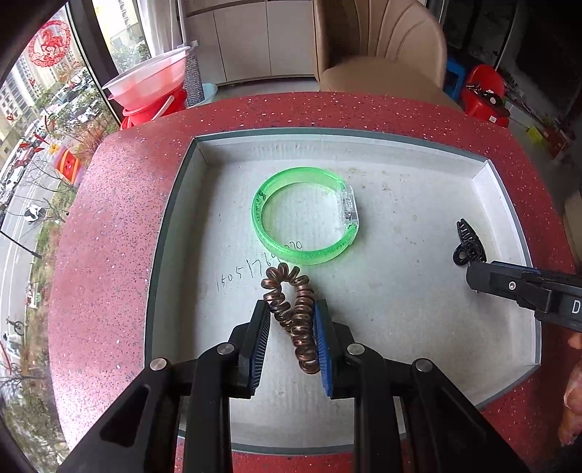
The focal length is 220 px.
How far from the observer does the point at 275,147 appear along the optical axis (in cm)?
17.3

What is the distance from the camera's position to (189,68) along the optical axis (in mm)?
815

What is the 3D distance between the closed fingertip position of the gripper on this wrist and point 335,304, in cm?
2.8

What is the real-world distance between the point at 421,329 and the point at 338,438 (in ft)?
0.310

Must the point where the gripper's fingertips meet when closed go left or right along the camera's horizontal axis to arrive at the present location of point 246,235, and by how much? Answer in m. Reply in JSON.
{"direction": "left", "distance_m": 0.034}

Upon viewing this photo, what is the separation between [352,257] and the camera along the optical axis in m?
0.150

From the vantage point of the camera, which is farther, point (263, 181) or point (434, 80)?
point (434, 80)

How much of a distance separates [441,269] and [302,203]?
12.1 cm

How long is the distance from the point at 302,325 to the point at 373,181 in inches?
5.20

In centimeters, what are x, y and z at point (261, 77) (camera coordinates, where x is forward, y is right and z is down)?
(114.0, -20.9, -111.3)

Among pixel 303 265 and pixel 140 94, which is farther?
pixel 140 94

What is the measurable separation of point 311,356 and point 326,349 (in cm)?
3.3

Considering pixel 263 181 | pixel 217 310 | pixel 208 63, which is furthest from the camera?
pixel 208 63

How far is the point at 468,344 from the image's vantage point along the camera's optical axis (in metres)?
0.123

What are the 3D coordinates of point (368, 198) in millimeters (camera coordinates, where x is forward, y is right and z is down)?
(170, 60, -40)

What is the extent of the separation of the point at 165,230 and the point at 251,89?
1.453m

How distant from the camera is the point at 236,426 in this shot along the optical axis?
0.109 metres

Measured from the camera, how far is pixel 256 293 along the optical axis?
142mm

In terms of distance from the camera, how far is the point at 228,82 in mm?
1133

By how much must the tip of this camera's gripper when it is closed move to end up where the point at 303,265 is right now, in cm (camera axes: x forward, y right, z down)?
(1.8, 0.7, -2.3)

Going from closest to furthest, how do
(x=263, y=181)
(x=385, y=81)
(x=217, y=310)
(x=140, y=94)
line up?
(x=217, y=310)
(x=263, y=181)
(x=385, y=81)
(x=140, y=94)

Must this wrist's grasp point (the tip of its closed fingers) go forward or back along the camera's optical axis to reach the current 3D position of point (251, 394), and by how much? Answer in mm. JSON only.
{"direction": "back", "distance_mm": 65}

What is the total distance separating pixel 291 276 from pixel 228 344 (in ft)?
0.197

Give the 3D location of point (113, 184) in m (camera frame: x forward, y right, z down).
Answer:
(0.190, -0.210, -0.075)

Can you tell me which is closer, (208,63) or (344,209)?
(344,209)

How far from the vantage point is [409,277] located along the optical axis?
144 mm

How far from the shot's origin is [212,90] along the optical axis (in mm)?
1032
